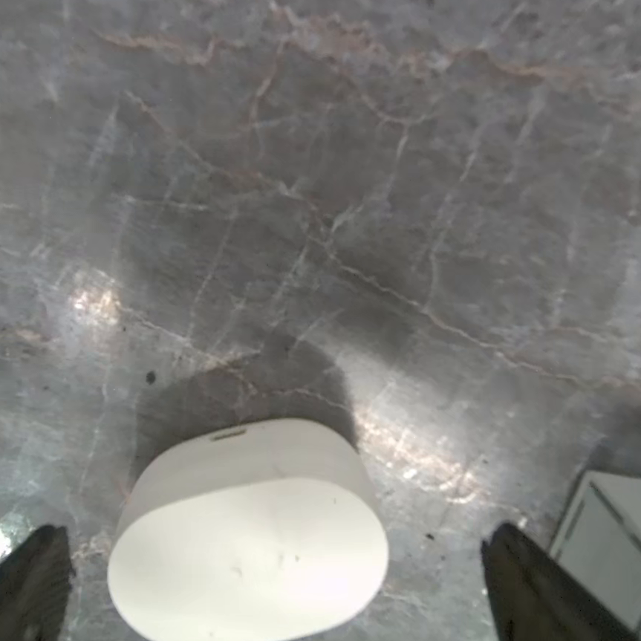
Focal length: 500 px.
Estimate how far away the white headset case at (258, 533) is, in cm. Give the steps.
Physical span ≈ 5.7 cm
Edges: (108, 567), (378, 507)
Span in the image = √((378 - 108)² + (567 - 507)²) = 277 px
Depth = focal length × physical span / span in the image = 500 × 5.7 / 277 = 10.3 cm
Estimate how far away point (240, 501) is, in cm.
10.0
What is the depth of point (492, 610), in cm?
9.0
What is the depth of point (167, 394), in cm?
11.9
